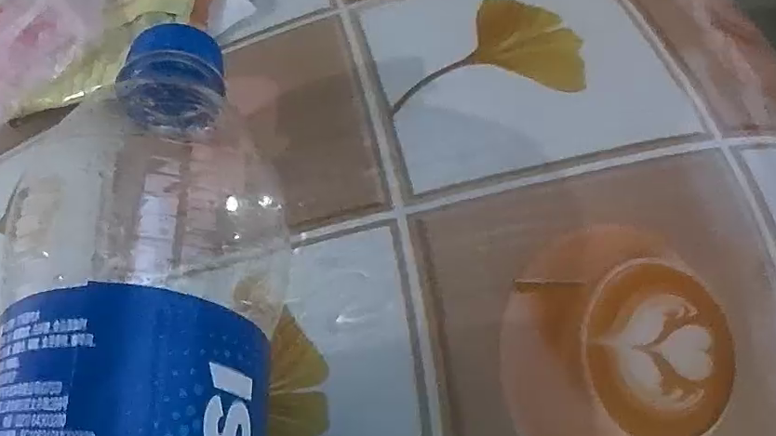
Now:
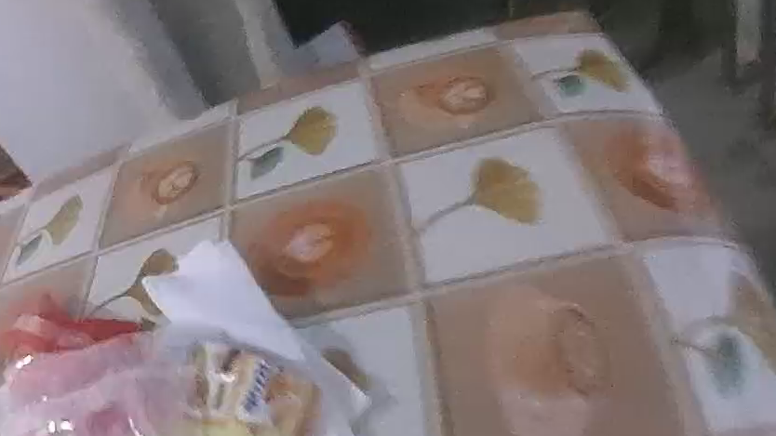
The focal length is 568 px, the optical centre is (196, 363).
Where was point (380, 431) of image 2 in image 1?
out of view
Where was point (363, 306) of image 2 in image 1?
out of view
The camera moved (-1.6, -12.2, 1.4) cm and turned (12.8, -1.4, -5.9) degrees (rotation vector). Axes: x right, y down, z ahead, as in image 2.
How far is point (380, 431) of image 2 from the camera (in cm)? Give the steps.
In image 1: out of view, so can't triangulate
Estimated depth: about 18.9 cm
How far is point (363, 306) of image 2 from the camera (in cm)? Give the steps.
In image 1: out of view, so can't triangulate
Estimated depth: about 22.2 cm
